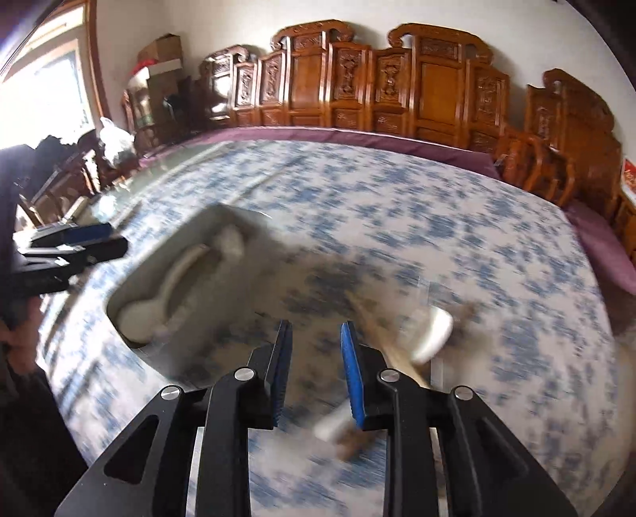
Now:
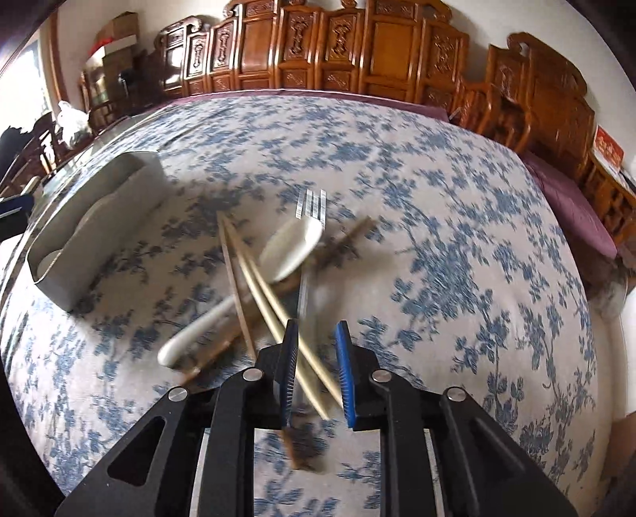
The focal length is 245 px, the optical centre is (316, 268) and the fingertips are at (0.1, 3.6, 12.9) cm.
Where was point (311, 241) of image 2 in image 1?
[442, 330]
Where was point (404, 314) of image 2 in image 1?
[499, 382]
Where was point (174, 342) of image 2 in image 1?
[332, 420]
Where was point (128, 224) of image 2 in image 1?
[240, 292]
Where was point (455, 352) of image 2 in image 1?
[528, 405]
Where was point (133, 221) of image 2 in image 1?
[244, 288]
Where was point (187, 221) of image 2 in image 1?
[313, 297]
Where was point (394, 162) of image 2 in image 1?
[477, 238]
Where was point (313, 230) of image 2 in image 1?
[442, 320]
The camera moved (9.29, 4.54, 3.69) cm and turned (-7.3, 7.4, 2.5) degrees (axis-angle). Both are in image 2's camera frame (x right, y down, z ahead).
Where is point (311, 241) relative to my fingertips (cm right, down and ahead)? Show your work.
In image 1: (442, 330)
Lens distortion: too large to triangulate
Estimated depth ≈ 17.7 cm
Right of the camera = (x - centre x) · depth / focal length = (311 - 316) · 17.7 / 245 = -0.4 cm
Down from the camera = (y - centre y) · depth / focal length = (241 - 268) · 17.7 / 245 = -2.0 cm
Offset = (right, down, depth) - fingertips = (-0.4, -2.0, 17.7) - (0.1, 3.6, 12.9) = (-0.5, -5.6, 4.8) cm
Between the fingers? no
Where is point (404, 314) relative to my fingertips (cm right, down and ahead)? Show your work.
In image 1: (499, 382)
Lens distortion: too large to triangulate
Estimated depth ≈ 16.3 cm
Right of the camera ≈ 6.2 cm
Down from the camera ≈ 3.2 cm
Offset = (right, down, depth) - fingertips = (6.2, 3.2, 16.3) - (0.1, 3.6, 12.9) = (6.1, -0.4, 3.4) cm
Between the fingers? no
